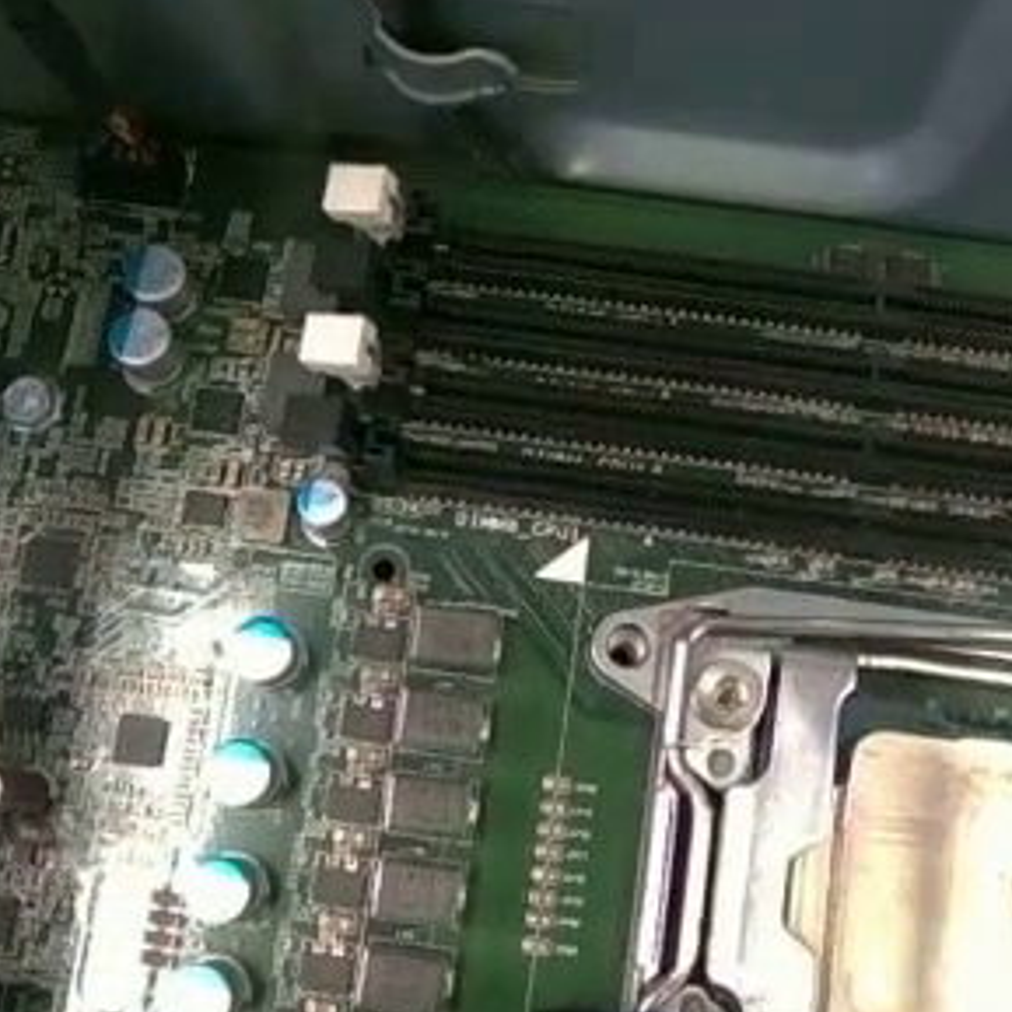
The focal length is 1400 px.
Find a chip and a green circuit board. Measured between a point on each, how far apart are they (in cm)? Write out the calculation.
Chip: at (456, 639), depth ≈ 17.3 cm
Green circuit board: at (96, 544), depth ≈ 17.9 cm
Difference in the image plane ≈ 4.8 cm
Depth difference = 17.9 − 17.3 = 0.6 cm
Distance = √(difference in the image plane² + depth difference²) = √(4.8² + 0.6²) = 4.8 cm
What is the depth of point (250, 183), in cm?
19.0
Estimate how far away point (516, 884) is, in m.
0.17
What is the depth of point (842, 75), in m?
0.17
